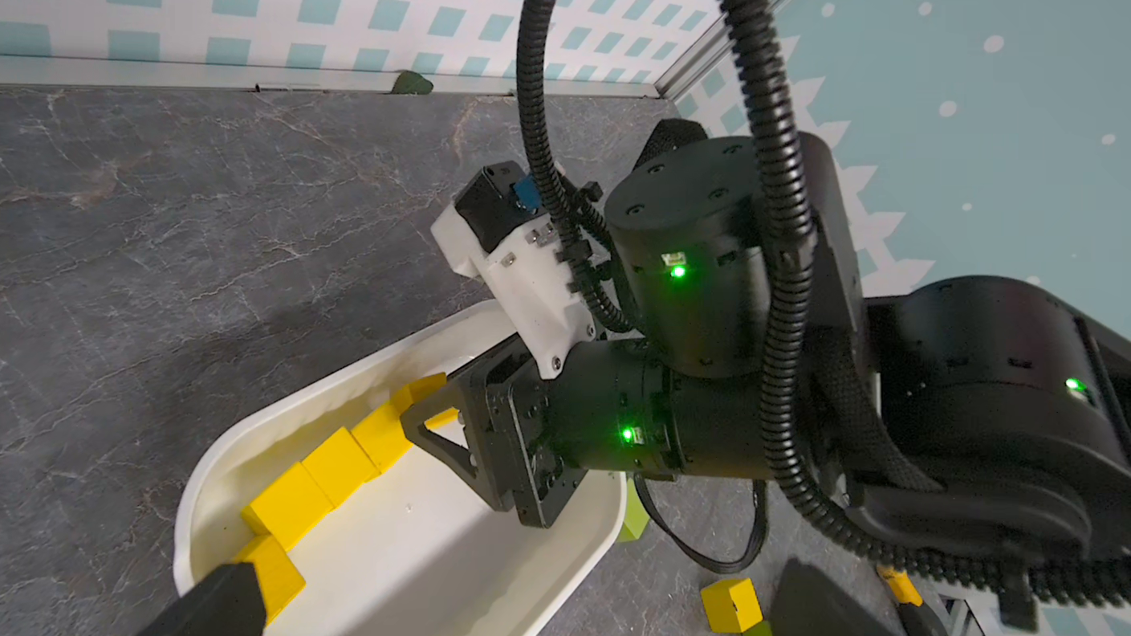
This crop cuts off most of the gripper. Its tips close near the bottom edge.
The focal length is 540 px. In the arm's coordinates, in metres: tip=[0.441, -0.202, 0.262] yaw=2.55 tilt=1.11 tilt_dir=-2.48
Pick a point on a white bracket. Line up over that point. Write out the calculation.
White bracket: pixel (526, 275)
Spot straight below the gripper: (251, 629)
Error right in the image ≈ 0.057 m
Error up in the image ≈ 0.126 m
Image right, in the arm's axes = (cos(yaw), sin(yaw)) = (cos(2.55), sin(2.55)) = (-0.830, 0.558)
Image up, in the arm's axes = (-sin(yaw), cos(yaw)) = (-0.558, -0.830)
Move = error right × image right + error up × image up = 0.057 × (-0.830, 0.558) + 0.126 × (-0.558, -0.830) = (-0.118, -0.073) m
Target = tip + move = (0.441, -0.202) + (-0.118, -0.073) = (0.323, -0.275) m
Length of the move = √((-0.118)² + (-0.073)²) = 0.139 m
Lined up before moving (within 0.02 m)? 0.139 ≥ 0.02, so no
